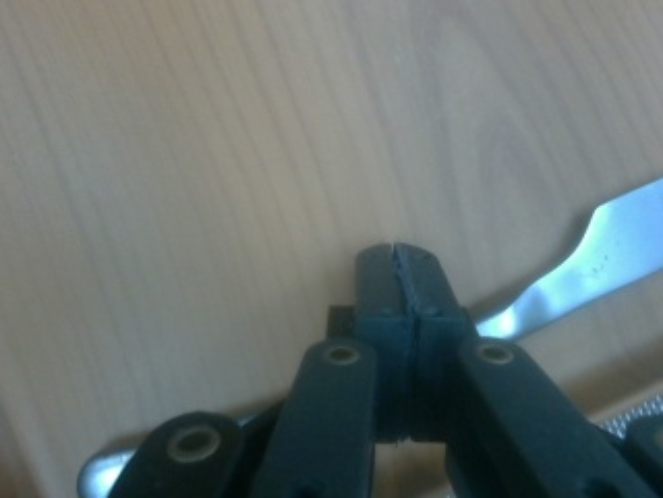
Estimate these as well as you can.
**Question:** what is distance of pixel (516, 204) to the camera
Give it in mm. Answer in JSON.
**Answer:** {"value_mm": 118}

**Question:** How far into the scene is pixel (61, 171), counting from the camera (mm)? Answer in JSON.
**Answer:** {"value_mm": 118}

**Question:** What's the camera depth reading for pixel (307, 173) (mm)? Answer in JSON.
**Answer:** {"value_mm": 119}

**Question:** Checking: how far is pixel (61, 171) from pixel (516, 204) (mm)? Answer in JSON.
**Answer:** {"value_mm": 119}

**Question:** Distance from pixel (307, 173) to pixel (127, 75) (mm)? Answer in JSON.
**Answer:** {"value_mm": 53}

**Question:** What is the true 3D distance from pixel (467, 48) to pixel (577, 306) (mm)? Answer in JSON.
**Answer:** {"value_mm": 75}

